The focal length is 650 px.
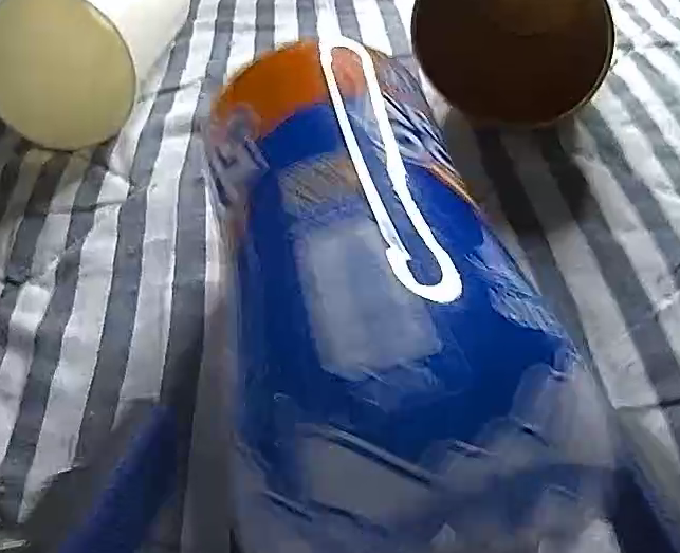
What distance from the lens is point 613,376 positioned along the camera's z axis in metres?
0.156

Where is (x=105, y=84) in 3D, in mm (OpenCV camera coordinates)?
(-92, -73, 233)

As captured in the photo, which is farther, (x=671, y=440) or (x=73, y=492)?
(x=671, y=440)

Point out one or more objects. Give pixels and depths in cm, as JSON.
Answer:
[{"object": "gold metallic cup", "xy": [512, 30], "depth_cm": 21.9}, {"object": "blue-and-orange plastic drink bottle", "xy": [369, 293], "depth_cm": 9.9}, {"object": "cream cylindrical cup", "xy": [78, 35], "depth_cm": 21.8}]

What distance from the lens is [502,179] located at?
0.699 ft

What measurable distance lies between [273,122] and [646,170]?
140 mm

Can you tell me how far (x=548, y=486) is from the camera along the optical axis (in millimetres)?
87

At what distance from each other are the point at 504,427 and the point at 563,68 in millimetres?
174

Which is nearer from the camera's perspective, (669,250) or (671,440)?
(671,440)

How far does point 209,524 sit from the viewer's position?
0.141 meters

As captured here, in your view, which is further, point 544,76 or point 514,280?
point 544,76

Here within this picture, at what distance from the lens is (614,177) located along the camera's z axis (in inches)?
8.20

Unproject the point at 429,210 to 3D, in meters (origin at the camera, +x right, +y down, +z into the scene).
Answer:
(0.016, -0.011, 0.113)

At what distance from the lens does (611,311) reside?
170 millimetres

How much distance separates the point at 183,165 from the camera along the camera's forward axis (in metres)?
0.235

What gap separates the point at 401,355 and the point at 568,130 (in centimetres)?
17.0

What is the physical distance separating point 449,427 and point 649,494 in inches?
1.28

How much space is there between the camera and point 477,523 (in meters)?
0.086
